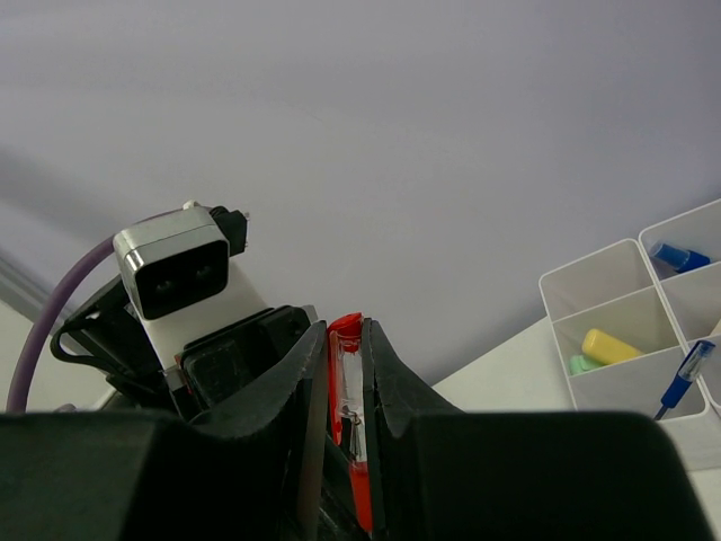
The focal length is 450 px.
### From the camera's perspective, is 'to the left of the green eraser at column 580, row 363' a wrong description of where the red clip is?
No.

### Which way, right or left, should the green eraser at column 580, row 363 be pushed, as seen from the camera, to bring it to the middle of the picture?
Left.

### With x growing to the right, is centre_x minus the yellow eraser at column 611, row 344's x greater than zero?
No.

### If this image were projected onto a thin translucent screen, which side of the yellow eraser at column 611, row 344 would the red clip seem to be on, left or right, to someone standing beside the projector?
Left.

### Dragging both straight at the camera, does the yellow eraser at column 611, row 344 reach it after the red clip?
Yes.

